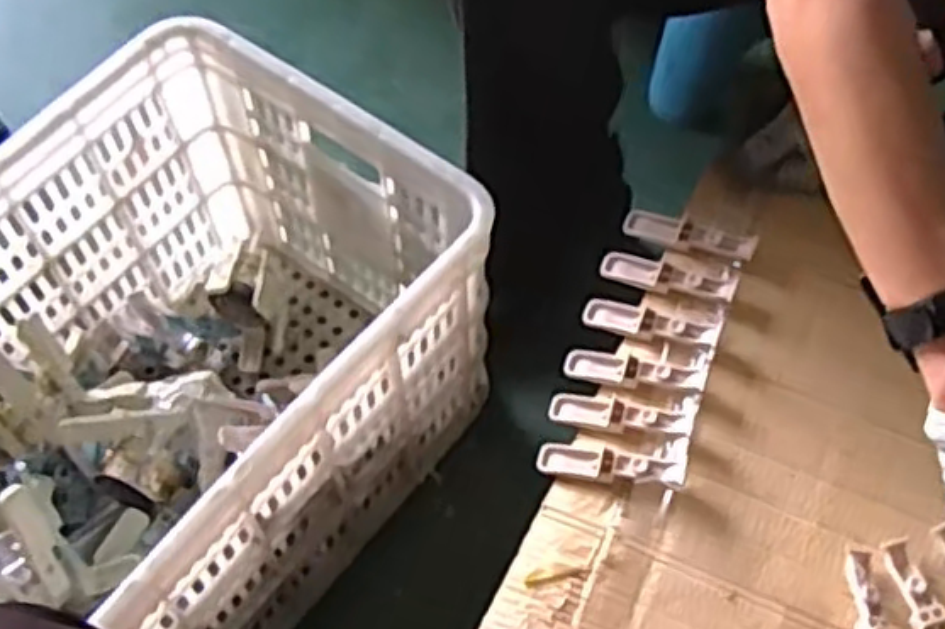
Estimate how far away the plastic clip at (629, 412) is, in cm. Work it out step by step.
Edges: (548, 407), (695, 421)
Actual size ≈ 10.0 cm
Apparent size = sqrt((695 - 548)^2 + (421 - 407)^2) = 148 px
Focal length ≈ 1030 px
Depth = focal length * actual size / apparent size = 1030 * 10.0 / 148 = 69.6 cm
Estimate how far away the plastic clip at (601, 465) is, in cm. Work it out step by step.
Edges: (536, 458), (684, 474)
Actual size ≈ 10.0 cm
Apparent size = sqrt((684 - 536)^2 + (474 - 458)^2) = 149 px
Depth = focal length * actual size / apparent size = 1030 * 10.0 / 149 = 69.1 cm
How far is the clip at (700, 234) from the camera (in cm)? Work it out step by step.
Edges: (624, 224), (757, 246)
Actual size ≈ 10.1 cm
Apparent size = sqrt((757 - 624)^2 + (246 - 224)^2) = 135 px
Depth = focal length * actual size / apparent size = 1030 * 10.1 / 135 = 77.1 cm
